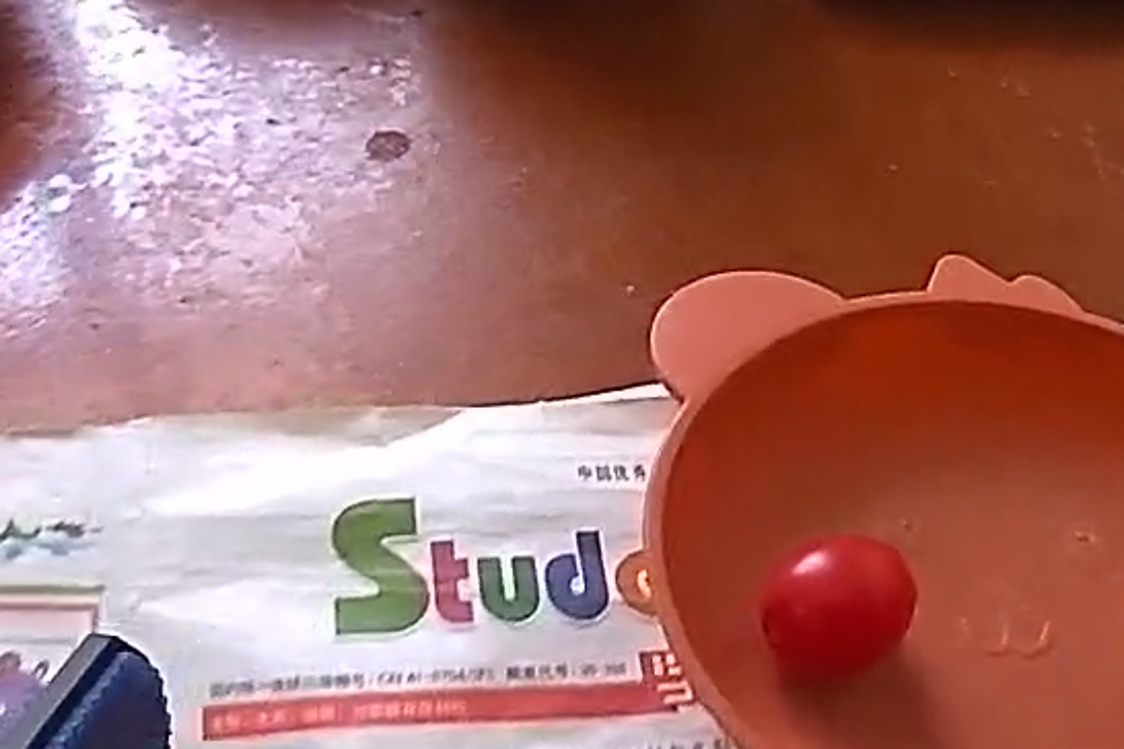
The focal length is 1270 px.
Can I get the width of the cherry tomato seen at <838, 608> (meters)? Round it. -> 0.03 meters
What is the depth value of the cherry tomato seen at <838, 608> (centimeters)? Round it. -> 23 centimeters
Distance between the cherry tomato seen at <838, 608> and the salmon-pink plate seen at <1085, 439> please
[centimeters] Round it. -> 9 centimeters
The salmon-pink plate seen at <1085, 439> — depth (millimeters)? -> 285 millimeters
